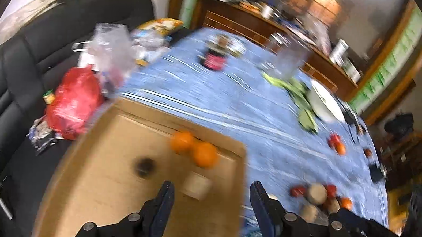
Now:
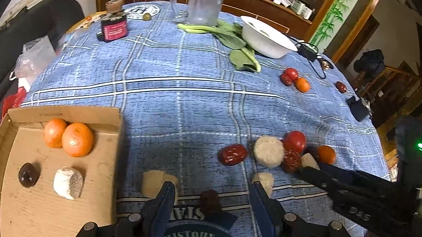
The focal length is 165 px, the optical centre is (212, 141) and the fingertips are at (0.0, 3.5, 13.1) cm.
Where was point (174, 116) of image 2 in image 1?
[268, 157]
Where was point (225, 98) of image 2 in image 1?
[296, 152]
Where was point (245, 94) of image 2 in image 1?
[307, 152]
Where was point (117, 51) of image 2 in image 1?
[223, 86]
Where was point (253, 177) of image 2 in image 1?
[305, 208]
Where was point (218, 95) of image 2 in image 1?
[294, 149]
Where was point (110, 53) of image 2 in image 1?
[218, 85]
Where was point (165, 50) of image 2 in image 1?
[258, 99]
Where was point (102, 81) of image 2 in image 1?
[218, 111]
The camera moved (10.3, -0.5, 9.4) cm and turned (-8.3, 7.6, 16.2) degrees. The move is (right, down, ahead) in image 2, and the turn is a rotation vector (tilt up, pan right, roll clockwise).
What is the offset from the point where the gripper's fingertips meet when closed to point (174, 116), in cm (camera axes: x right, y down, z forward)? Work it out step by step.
Match in image 1: (268, 157)
Lens distortion: small
Corrected for the turn = (268, 157) rotated by (8.3, -7.6, -16.2) degrees = (244, 120)
Disparity in x = 244 - 174 = 70 px
Pixels from centre = 244 - 212 = 32 px
Depth = (focal length · move right - pixels from centre · move ahead) / disparity = (165 · 10.3 - 32 · 9.4) / 70 = (1699.5 - 300.8) / 70 = 1398.7 / 70 = 20.0 cm
Right of the camera ≈ -4.7 cm
Down from the camera ≈ -3.2 cm
From the fingertips = (right, down, depth) - fingertips = (-4.7, -3.2, 20.0) - (0.0, 3.5, 13.1) = (-4.7, -6.7, 6.9) cm
Between the fingers? no
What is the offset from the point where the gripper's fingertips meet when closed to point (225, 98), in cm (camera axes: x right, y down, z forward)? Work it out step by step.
Match in image 1: (296, 152)
Lens distortion: too large to triangulate
Estimated depth ≈ 21.5 cm
Right of the camera ≈ 1.7 cm
Down from the camera ≈ -5.8 cm
From the fingertips = (right, down, depth) - fingertips = (1.7, -5.8, 21.5) - (0.0, 3.5, 13.1) = (1.7, -9.3, 8.4) cm
Between the fingers? no
